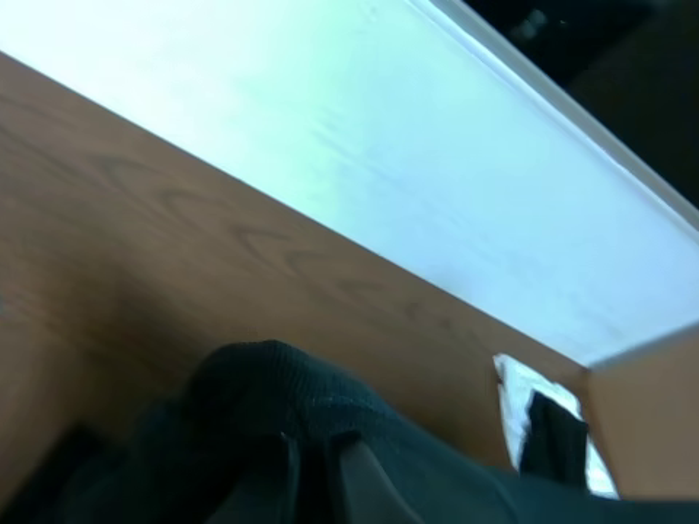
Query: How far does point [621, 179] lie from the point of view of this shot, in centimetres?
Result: 71 cm.
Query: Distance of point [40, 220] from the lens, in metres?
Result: 0.49 m.
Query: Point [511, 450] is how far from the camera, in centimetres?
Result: 80 cm.
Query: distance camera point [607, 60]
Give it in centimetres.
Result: 105 cm.
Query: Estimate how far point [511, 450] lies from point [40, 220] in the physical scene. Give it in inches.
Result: 30 in.
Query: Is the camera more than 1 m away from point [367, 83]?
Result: Nope.
